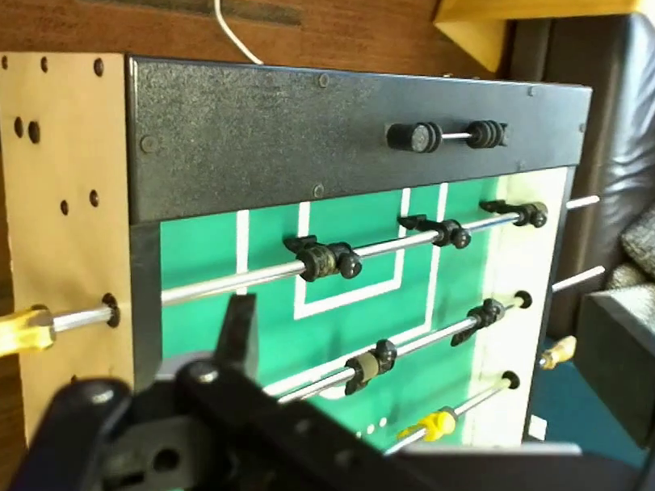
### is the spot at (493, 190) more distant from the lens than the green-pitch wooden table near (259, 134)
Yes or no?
yes

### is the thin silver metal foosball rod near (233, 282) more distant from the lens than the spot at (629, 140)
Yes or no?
no

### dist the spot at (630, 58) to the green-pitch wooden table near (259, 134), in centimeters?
210.4

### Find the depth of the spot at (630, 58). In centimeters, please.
216.7

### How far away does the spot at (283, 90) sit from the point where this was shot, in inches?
19.7

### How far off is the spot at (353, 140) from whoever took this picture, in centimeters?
57.5

